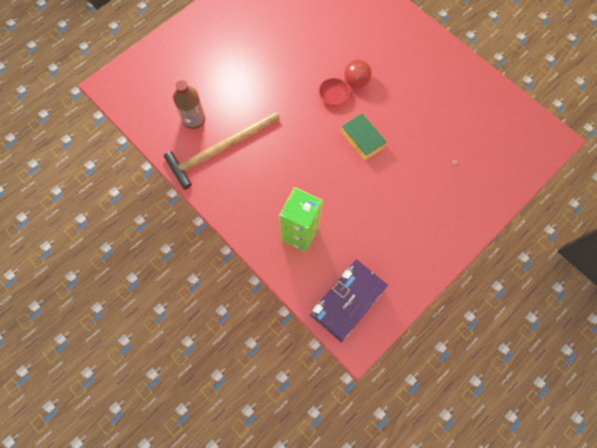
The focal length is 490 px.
[request] How far do you reckon the sponge located at (363, 136) is from the box located at (348, 301)? In m, please.
[reply] 0.45
[request] How far do you reckon the hammer located at (215, 149) is from the point at (52, 434)? In m, please.
[reply] 1.39
[request] How far do you reckon the point at (215, 144) is from the point at (20, 307)? In m, please.
[reply] 1.33
